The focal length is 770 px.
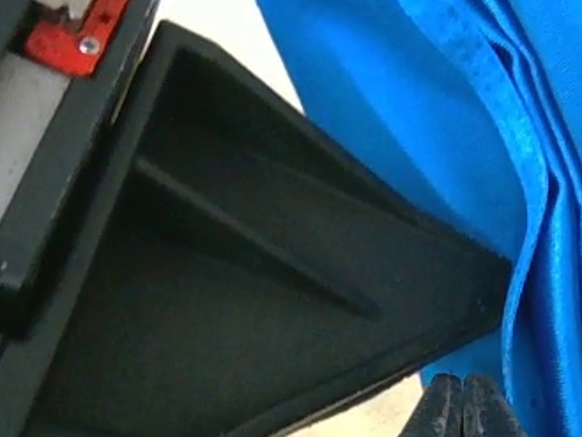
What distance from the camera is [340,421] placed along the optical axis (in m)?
0.216

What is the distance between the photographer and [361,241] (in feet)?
0.444

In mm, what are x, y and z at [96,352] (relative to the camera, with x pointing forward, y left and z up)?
(110, 25, -18)

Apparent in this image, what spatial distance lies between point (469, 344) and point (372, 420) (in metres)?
0.064

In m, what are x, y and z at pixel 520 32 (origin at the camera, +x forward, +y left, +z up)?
(0.138, -0.042, 0.034)

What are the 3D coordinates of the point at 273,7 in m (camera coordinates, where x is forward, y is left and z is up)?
(0.180, 0.003, 0.046)

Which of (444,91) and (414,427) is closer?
(414,427)

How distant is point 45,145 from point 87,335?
2.7 centimetres

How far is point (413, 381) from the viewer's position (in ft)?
0.623

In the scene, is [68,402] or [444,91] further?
[444,91]

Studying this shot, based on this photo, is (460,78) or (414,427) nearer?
(414,427)

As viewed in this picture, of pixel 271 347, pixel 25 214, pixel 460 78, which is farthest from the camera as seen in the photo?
pixel 460 78

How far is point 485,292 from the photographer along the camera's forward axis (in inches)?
5.51

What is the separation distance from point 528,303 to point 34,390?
8.4 centimetres

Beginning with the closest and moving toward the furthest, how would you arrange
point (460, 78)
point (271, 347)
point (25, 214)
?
point (25, 214), point (271, 347), point (460, 78)

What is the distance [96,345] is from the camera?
0.111 m

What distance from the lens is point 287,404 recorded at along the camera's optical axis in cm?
11.5

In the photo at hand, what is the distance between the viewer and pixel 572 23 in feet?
0.432

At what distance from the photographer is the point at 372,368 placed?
0.125 metres

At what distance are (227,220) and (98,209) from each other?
21 mm

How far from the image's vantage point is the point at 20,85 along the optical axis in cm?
10.1

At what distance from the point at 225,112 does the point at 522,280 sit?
58mm
